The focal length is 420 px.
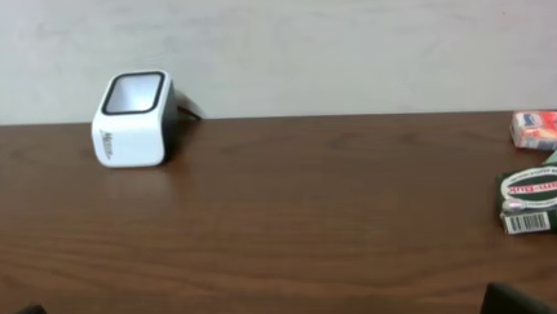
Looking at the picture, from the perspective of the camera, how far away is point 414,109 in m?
0.608

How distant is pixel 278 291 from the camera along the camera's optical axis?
0.324 metres

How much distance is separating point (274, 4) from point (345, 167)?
23.4 centimetres

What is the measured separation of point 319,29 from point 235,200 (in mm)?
266

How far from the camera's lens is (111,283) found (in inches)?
13.32

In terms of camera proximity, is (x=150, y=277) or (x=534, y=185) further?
(x=534, y=185)

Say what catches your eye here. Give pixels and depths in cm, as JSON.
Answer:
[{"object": "green box", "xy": [539, 190], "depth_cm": 36.9}, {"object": "orange packet", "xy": [549, 128], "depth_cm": 50.0}]

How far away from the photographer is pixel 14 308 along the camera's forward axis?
31.7 cm

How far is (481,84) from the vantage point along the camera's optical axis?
1.925 ft

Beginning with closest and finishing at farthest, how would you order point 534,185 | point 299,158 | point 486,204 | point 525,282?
1. point 525,282
2. point 534,185
3. point 486,204
4. point 299,158

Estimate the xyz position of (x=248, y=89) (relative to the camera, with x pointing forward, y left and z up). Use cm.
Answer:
(61.2, 4.4, 9.7)

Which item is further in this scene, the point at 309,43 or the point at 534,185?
the point at 309,43

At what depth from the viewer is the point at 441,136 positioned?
54.2 cm

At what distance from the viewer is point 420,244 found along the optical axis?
36.4cm

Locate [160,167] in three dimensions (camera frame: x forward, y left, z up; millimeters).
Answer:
(512, 146, -13)

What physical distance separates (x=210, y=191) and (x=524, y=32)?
442mm

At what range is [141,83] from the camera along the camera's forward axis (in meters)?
0.546

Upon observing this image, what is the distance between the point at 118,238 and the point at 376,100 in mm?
395
